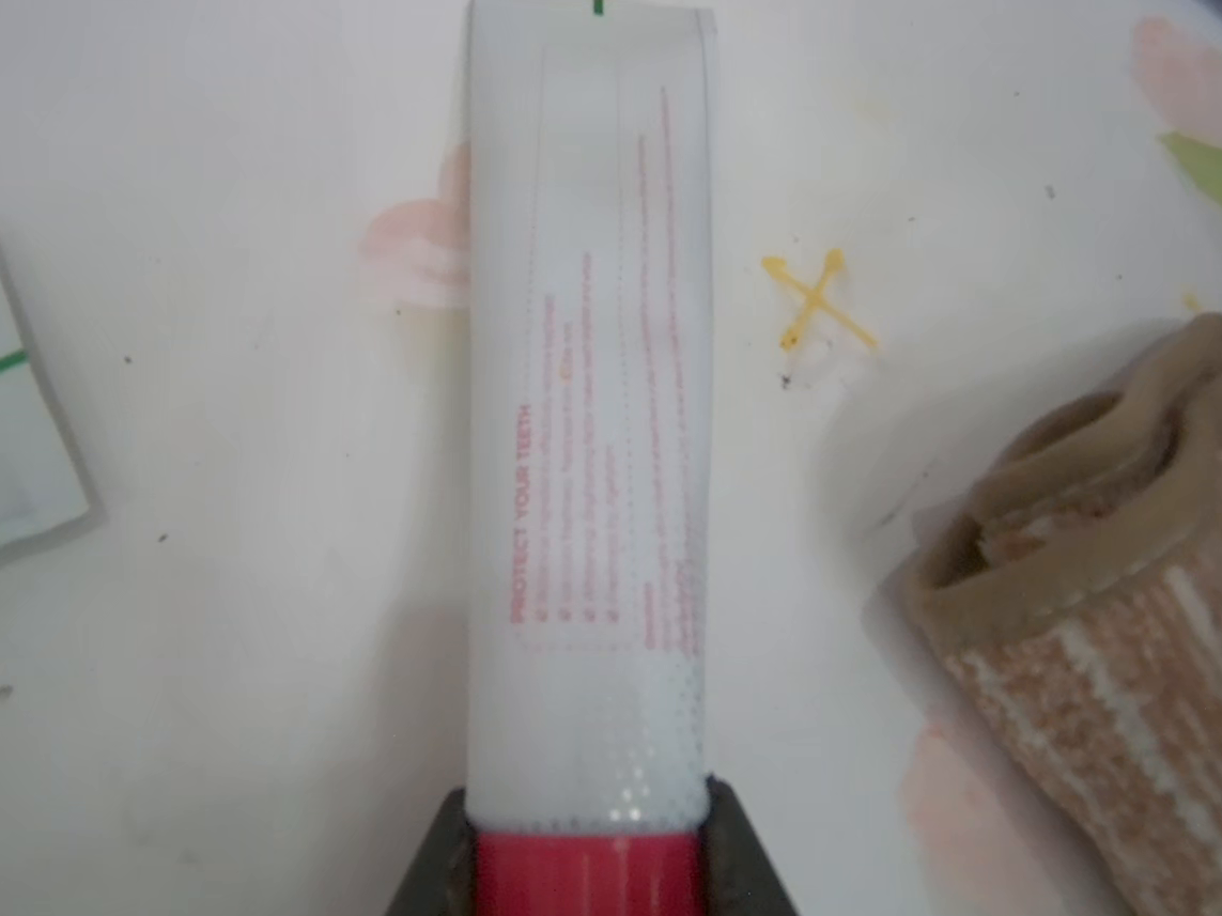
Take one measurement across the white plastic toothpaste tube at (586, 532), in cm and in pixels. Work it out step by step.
Actual size ~ 3.1 cm
Edge pixels: (473, 532), (705, 533)
Size in the image = sqrt((705 - 473)**2 + (533 - 532)**2) = 232 px
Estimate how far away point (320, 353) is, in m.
0.113
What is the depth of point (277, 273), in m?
0.117
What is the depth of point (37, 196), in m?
0.112
